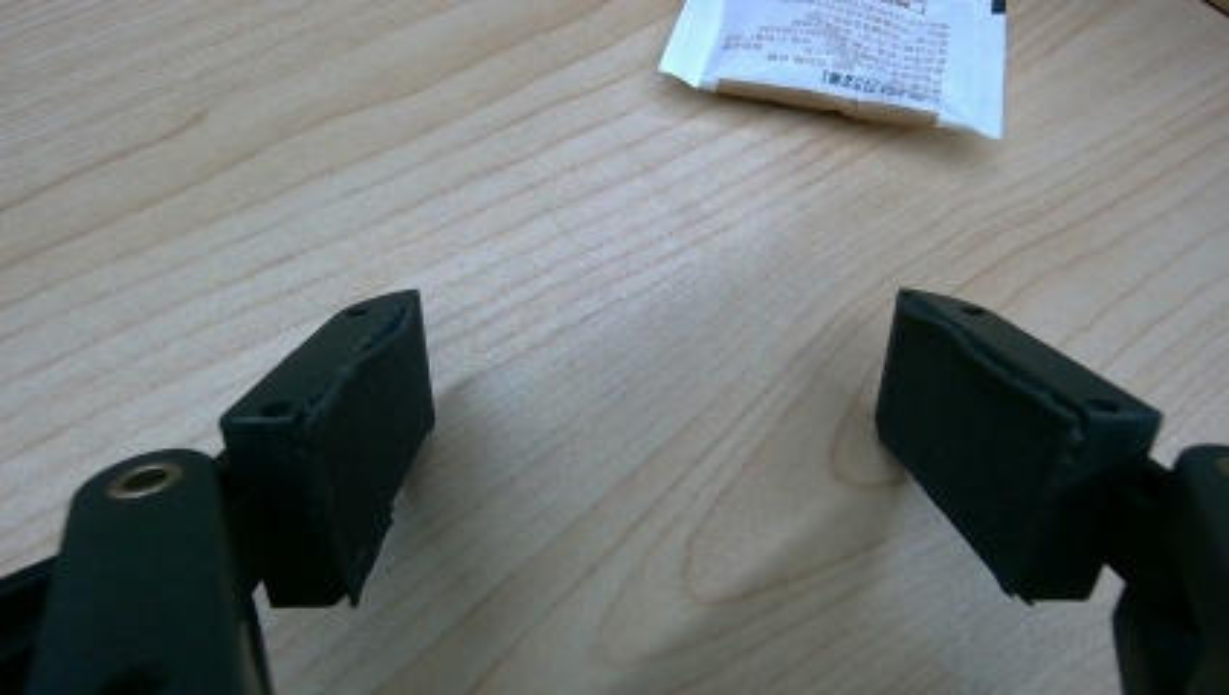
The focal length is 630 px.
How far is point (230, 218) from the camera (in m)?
0.118
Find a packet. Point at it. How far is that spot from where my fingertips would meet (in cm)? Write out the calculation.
Where the fingertips would meet: pixel (642, 320), depth ~ 10.8 cm
Packet: pixel (894, 62), depth ~ 12.6 cm
Ahead = object depth - fingertip depth = 12.6 - 10.8 = 1.8 cm
Right of the fingertips ~ 5.2 cm
Down from the fingertips ~ -5.3 cm
Straight-line distance = sqrt(ahead**2 + right**2 + down**2) = sqrt(1.8**2 + 5.2**2 + (-5.3)**2) = 7.6 cm
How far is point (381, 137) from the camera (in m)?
0.127
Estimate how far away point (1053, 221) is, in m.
0.120
